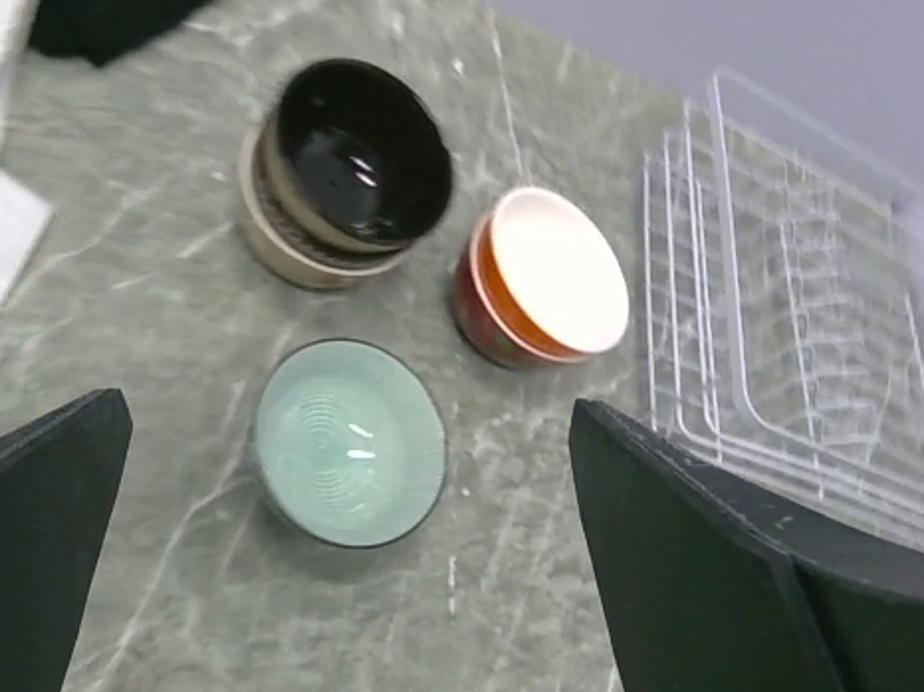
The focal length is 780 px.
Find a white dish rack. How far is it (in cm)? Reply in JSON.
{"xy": [827, 314], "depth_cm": 75.9}
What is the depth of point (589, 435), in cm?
13.6
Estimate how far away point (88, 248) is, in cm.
44.3
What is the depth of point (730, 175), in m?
0.78
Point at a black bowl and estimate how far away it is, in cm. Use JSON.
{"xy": [361, 147], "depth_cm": 46.7}
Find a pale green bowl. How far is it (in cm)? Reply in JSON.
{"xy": [347, 433], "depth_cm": 44.3}
